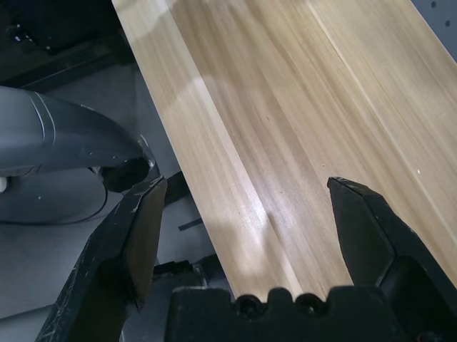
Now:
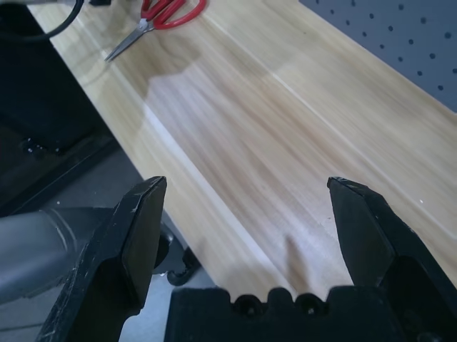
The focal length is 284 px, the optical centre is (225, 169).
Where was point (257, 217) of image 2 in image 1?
[253, 147]
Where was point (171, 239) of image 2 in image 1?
[152, 165]
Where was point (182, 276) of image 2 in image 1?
hidden
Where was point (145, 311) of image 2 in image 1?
hidden
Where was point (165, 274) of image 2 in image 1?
hidden
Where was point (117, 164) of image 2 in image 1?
[110, 81]
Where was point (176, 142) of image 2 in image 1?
[188, 49]
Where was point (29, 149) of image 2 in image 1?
[17, 38]
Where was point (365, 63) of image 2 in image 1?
[409, 20]
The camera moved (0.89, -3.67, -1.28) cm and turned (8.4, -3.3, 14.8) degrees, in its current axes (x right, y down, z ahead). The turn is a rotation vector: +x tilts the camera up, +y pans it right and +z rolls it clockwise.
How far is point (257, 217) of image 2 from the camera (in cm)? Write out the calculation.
Match in image 1: (253, 147)
Lens distortion: small
With the camera's turn undone = (253, 147) rotated by (-8.4, 3.3, -14.8) degrees = (268, 180)
Disparity in y = 180 − 217 = -37 px
Pixels from centre = 180 − 169 = 11 px
Depth = (focal length × move down − pixels from centre × move ahead) ÷ disparity = (284 × (-3.67) − 11 × (-1.28)) ÷ (-37) = (-1042.28 − (-14.08)) ÷ (-37) = -1028.2 ÷ (-37) = 27.8 cm
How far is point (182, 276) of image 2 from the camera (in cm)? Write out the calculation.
Match in image 1: hidden, so can't triangulate
Depth ≈ 81.3 cm
